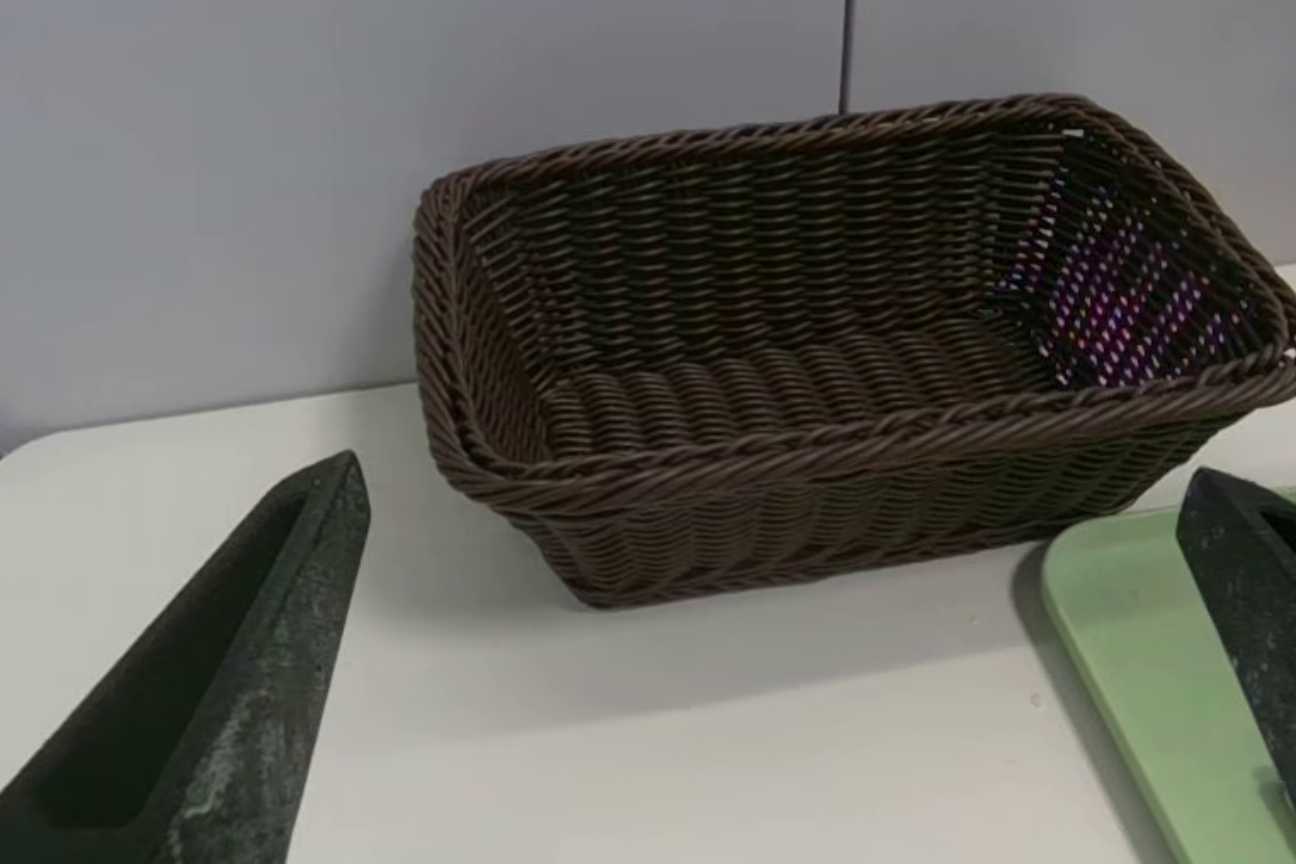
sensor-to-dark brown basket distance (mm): 515
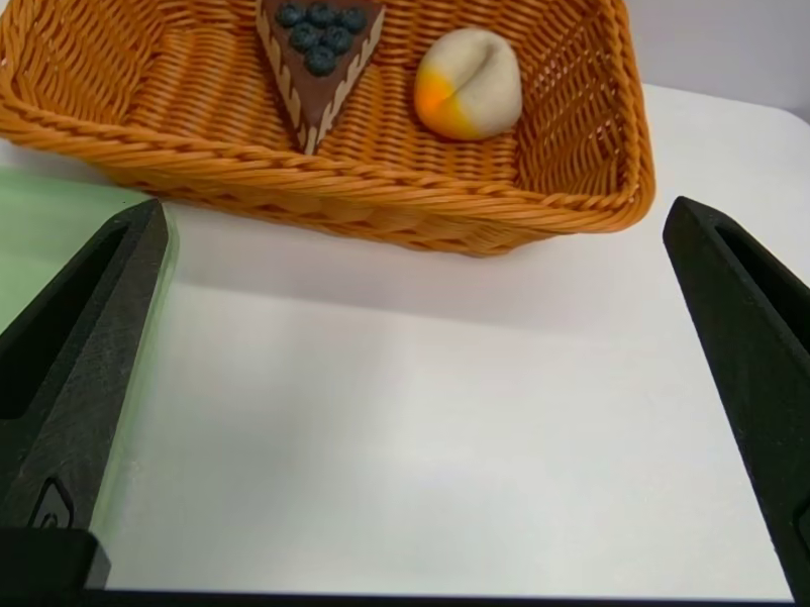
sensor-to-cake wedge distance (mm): 337
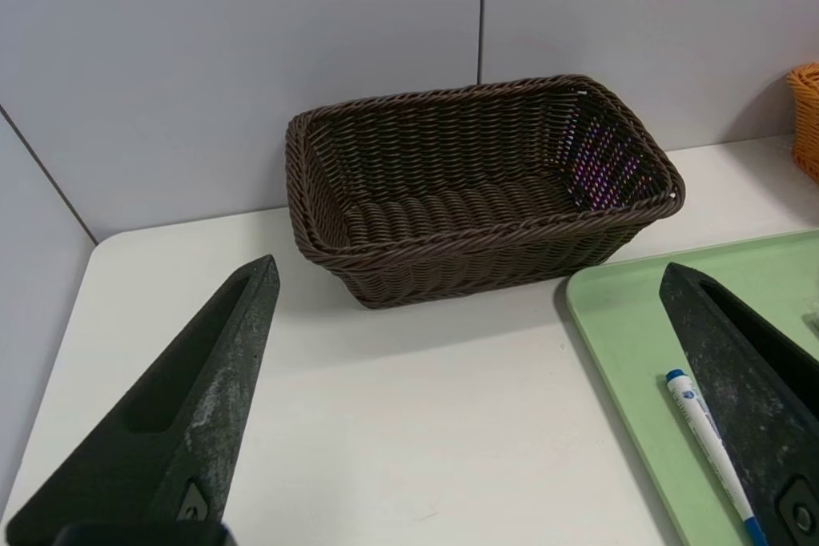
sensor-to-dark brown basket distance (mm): 539
